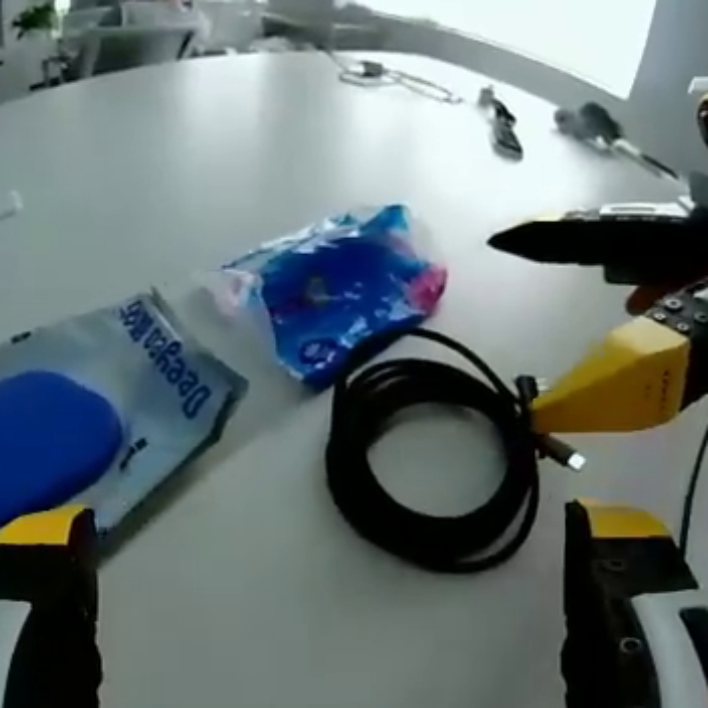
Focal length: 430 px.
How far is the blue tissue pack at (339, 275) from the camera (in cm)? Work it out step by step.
Actual span ≈ 7.6 cm
Opposite edges: (311, 227), (376, 340)
Span in the image = √((376 − 311)² + (340 − 227)²) = 130 px
Distance from the camera = focal length × actual span ÷ span in the image = 430 × 7.6 ÷ 130 = 25.1 cm
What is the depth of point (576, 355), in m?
0.254
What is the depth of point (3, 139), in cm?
45.4
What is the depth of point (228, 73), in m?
0.753
